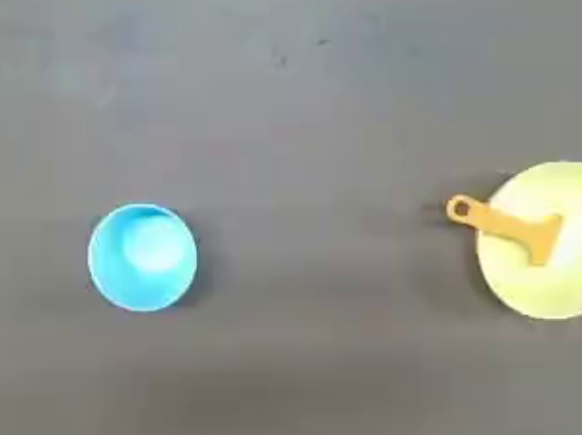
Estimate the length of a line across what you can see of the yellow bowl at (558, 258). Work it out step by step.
True span ~ 11.9 cm
Endpoints: (558, 163), (558, 319)
Span in the image = 319 - 163 = 156 px
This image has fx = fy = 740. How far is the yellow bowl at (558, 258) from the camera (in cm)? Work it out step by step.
Depth = focal length * true span / span in the image = 740 * 11.9 / 156 = 56.4 cm
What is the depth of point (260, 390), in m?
0.619
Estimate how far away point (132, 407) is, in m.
0.625
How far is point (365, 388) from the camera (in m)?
0.617
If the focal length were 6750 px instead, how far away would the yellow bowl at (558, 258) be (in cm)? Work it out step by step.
Depth = focal length * true span / span in the image = 6750 * 11.9 / 156 = 514.9 cm
